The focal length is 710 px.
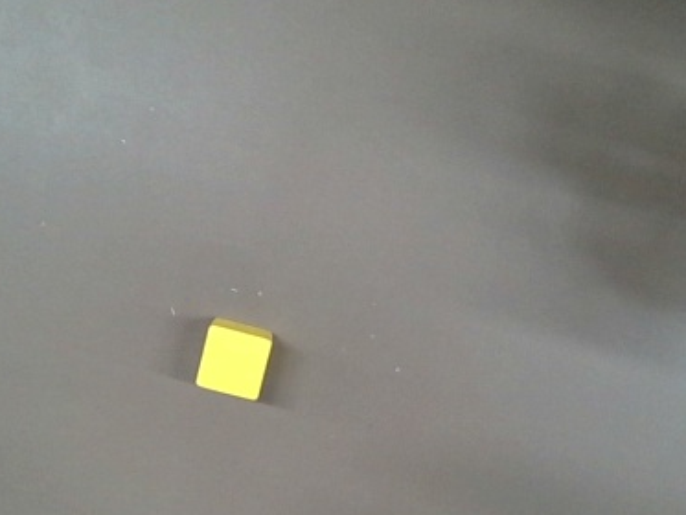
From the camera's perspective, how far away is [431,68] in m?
0.593

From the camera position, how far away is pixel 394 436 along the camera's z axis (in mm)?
600

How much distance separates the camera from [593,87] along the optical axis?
1.974ft

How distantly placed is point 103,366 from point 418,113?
33.4cm

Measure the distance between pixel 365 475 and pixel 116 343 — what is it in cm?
24.0

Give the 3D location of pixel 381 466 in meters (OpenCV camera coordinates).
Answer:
(0.033, 0.179, 0.601)

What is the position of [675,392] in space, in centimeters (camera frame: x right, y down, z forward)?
(27.9, 11.5, 61.3)

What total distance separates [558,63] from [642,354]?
248 mm

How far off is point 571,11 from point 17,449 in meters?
0.583

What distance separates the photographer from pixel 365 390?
598mm

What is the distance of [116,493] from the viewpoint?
587 millimetres

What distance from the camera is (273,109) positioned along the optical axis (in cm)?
58.7

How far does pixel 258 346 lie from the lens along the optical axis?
1.785ft

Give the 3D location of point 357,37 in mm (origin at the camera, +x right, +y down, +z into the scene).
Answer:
(10, -173, 589)

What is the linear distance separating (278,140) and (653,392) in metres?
0.377

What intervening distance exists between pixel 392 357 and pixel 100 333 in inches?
9.73

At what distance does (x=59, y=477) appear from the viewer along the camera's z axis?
1.915 ft

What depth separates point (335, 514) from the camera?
1.967 feet
